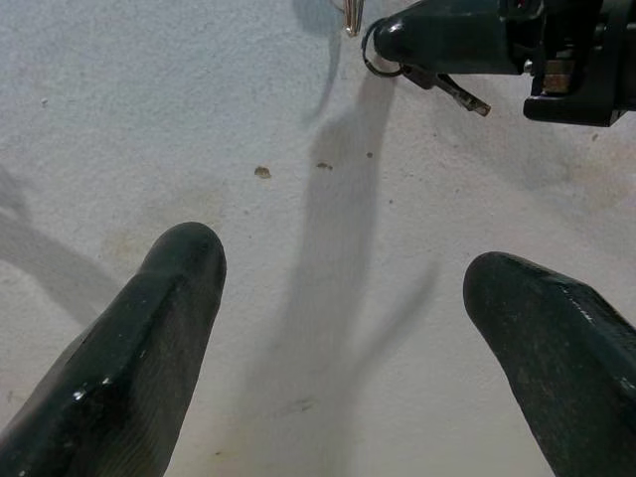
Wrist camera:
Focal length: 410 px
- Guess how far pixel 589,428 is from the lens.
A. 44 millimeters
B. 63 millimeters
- B
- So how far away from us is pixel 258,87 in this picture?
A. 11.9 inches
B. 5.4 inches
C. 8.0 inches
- C
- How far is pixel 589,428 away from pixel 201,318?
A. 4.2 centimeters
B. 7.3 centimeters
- B
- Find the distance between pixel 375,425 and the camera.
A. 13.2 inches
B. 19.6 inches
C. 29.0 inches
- A
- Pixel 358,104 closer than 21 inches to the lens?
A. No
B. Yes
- B
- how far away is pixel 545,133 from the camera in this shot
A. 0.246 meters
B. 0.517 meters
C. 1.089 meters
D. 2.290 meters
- A
